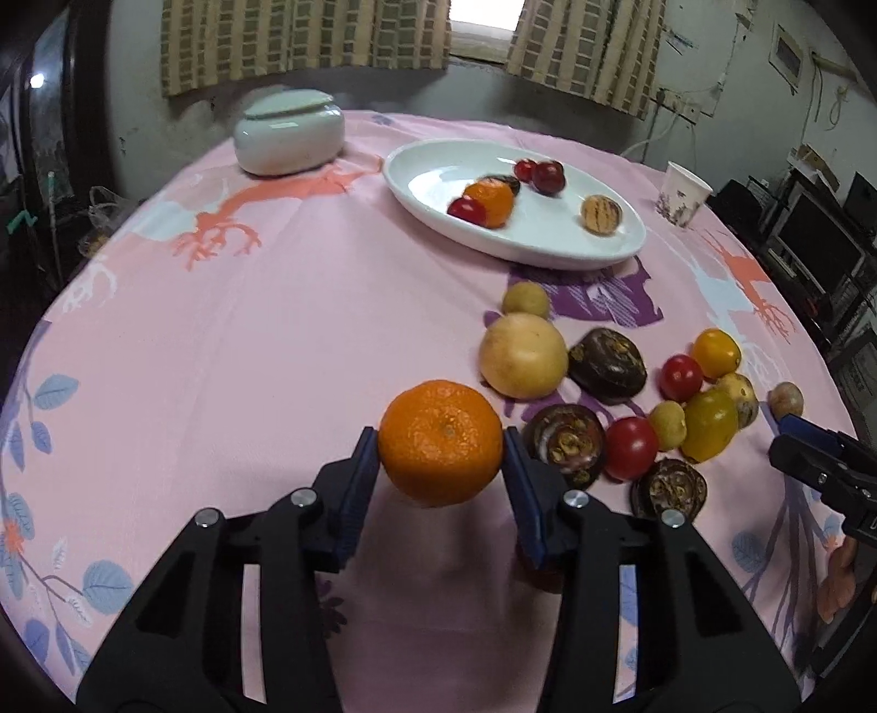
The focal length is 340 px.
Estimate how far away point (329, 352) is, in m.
0.170
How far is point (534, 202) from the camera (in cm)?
31.6
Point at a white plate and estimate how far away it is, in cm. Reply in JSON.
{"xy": [543, 233], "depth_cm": 27.4}
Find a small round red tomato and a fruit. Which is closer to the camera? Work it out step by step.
Small round red tomato: pixel (631, 439), depth ≈ 13.2 cm
Fruit: pixel (439, 436), depth ≈ 10.3 cm
Compare the depths: 10.3 < 13.2
Closer to the camera: fruit
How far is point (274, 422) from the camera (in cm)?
14.1
